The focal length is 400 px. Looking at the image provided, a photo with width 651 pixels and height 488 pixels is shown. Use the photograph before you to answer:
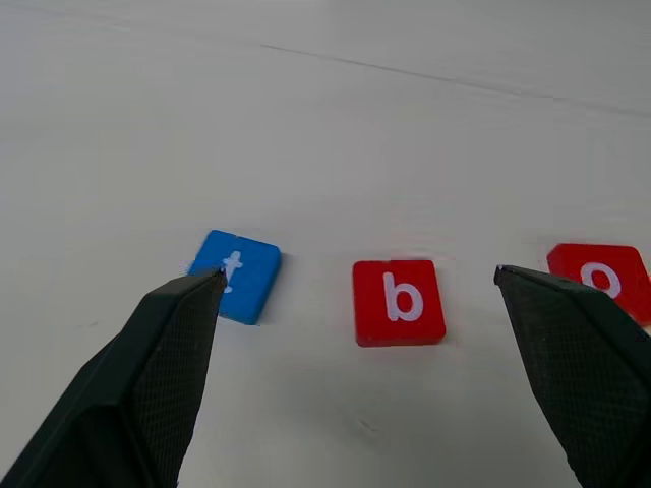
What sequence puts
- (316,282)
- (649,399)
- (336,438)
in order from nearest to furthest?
(649,399) < (336,438) < (316,282)

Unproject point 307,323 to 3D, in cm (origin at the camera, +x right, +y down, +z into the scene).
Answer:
(-0.5, 3.4, 17.0)

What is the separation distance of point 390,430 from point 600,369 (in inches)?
3.90

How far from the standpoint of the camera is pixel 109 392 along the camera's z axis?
0.187 feet

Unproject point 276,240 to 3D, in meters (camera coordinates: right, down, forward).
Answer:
(-0.021, -0.002, 0.192)

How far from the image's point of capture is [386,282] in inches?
6.43

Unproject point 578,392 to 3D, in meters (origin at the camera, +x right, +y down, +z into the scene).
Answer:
(0.046, 0.027, 0.071)

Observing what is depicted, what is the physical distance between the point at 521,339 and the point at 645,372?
3.5 centimetres

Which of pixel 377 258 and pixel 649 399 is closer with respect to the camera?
pixel 649 399

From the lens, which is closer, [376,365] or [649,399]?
[649,399]

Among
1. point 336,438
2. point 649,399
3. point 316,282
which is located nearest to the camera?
point 649,399

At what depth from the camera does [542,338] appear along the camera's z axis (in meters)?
0.083

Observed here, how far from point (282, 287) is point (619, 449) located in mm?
134

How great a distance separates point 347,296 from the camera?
0.176 metres

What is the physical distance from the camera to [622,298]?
0.157 m

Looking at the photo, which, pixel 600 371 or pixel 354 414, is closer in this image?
pixel 600 371

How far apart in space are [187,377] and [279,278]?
4.18 inches

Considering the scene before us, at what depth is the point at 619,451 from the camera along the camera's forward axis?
61 mm

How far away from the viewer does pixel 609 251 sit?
0.168 metres

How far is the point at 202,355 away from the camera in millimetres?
85

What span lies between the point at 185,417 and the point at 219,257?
0.099m

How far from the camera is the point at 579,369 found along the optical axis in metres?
0.071
